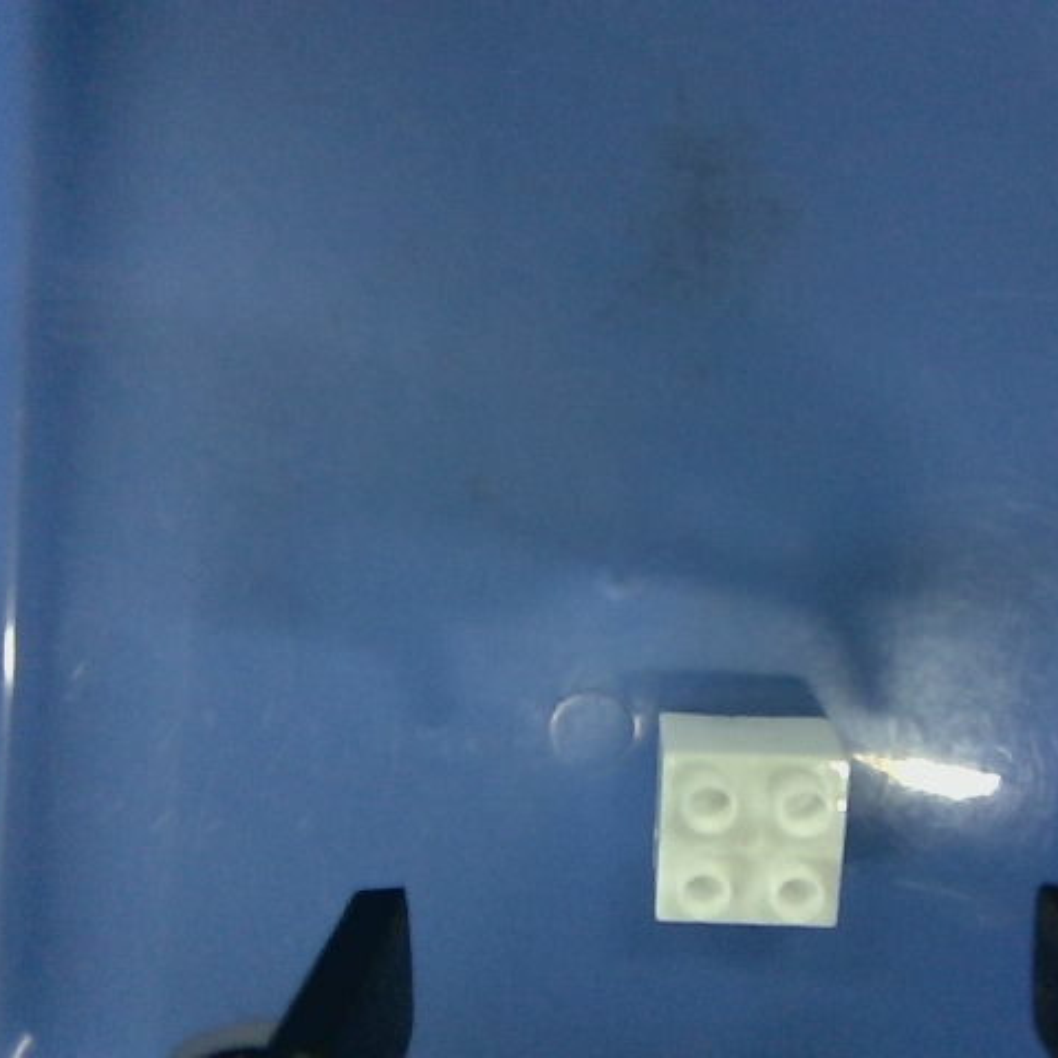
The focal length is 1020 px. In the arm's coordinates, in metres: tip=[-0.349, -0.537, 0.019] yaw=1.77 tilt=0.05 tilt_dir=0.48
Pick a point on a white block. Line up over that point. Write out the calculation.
White block: pixel (748, 823)
Where the gripper would land: (719, 858)
Gap right in the picture ≈ 0.005 m
Gap up in the picture ≈ 0.005 m
Picture right, in the arm's axes = (cos(yaw), sin(yaw)) = (cos(1.77), sin(1.77)) = (-0.198, 0.980)
Picture up, in the arm's axes = (-sin(yaw), cos(yaw)) = (-0.980, -0.198)
Move = gap right × picture right + gap up × picture up = 0.005 × (-0.198, 0.980) + 0.005 × (-0.980, -0.198) = (-0.006, 0.004) m
Goal = tip + move = (-0.349, -0.537) + (-0.006, 0.004) = (-0.355, -0.533) m
Length of the move = √((-0.006)² + 0.004²) = 0.007 m
Lined up before moving (within 0.02 m)? 0.007 < 0.02, so yes
